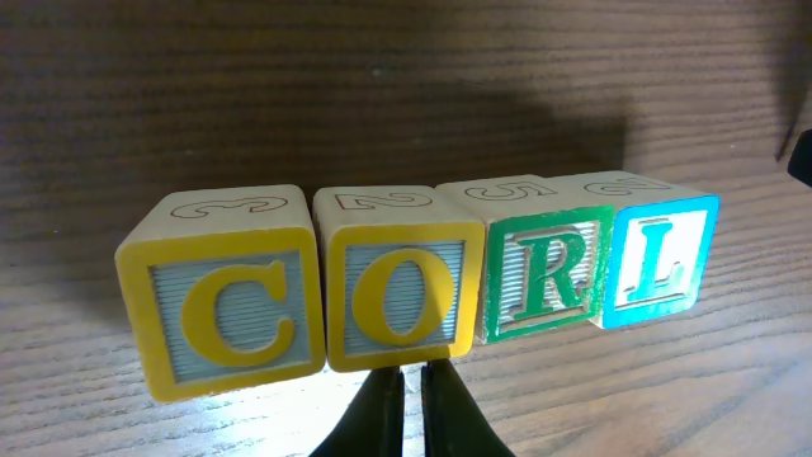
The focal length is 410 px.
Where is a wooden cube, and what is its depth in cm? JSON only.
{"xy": [218, 260], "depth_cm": 6.3}
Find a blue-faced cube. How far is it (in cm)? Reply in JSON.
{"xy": [666, 215], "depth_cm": 8.8}
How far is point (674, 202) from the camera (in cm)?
8.7
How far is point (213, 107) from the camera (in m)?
0.083
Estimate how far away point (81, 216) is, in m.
0.082
